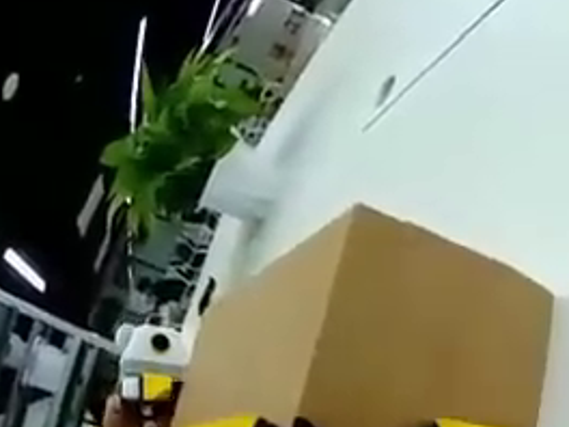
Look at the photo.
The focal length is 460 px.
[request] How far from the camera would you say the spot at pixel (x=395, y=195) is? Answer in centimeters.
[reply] 34.8 cm from the camera.
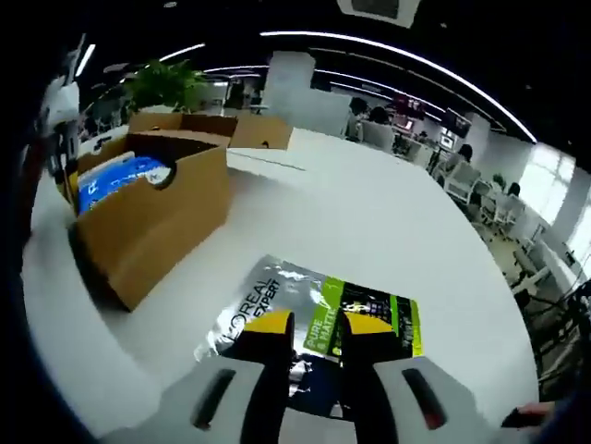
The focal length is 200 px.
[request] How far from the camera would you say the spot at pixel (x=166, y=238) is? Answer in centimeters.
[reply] 12.8 cm from the camera.
